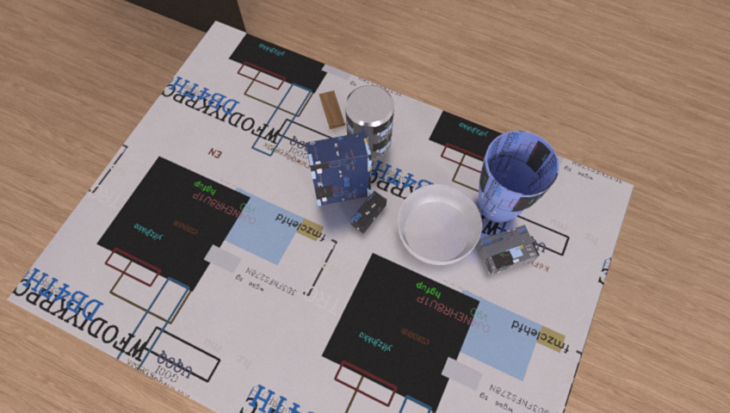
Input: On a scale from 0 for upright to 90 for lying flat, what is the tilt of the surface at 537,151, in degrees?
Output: 3
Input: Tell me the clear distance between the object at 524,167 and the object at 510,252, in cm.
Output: 1.5
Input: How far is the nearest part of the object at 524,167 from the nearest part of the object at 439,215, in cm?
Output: 1.0
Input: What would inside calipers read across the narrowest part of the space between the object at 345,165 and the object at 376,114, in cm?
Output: 2.8
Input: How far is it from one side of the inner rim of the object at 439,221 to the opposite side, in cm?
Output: 12.3
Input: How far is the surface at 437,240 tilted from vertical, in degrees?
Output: 90
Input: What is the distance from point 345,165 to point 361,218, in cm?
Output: 10.6
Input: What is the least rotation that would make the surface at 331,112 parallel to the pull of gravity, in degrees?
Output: 90
